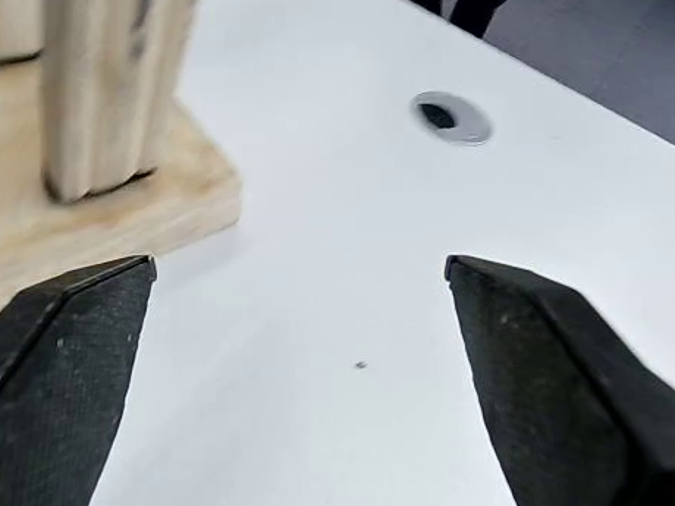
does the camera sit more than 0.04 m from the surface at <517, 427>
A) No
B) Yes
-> B)
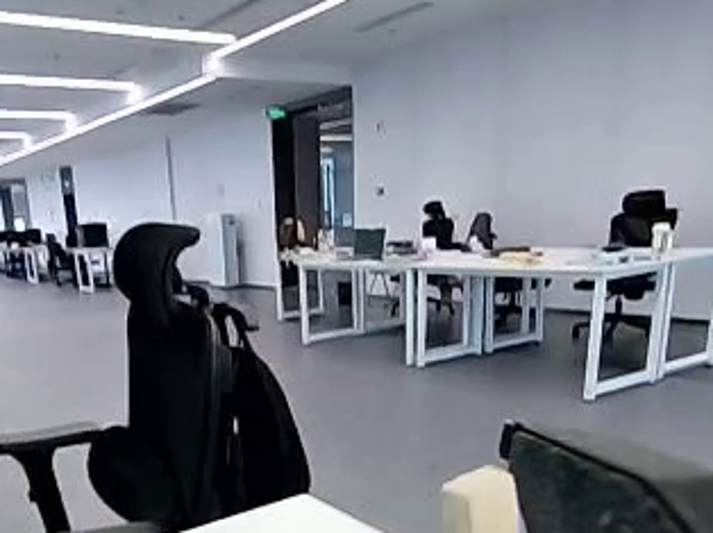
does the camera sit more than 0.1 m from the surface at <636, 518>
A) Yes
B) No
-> B)
